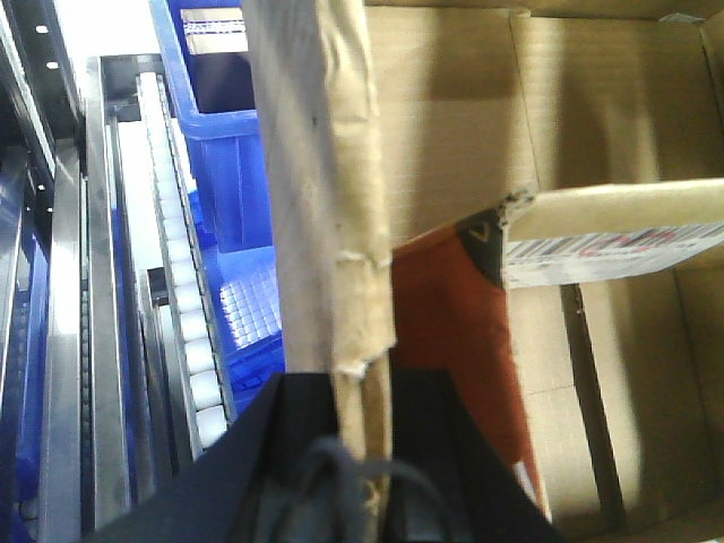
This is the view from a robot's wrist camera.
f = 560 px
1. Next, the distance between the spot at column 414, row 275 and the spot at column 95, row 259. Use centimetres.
49.2 centimeters
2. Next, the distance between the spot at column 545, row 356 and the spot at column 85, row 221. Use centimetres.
48.2 centimeters
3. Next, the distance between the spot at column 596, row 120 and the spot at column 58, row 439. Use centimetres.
43.0 centimeters
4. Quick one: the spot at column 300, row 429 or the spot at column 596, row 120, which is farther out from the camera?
the spot at column 596, row 120
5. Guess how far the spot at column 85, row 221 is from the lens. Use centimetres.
58.4 centimeters
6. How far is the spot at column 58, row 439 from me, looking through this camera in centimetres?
41.5 centimeters
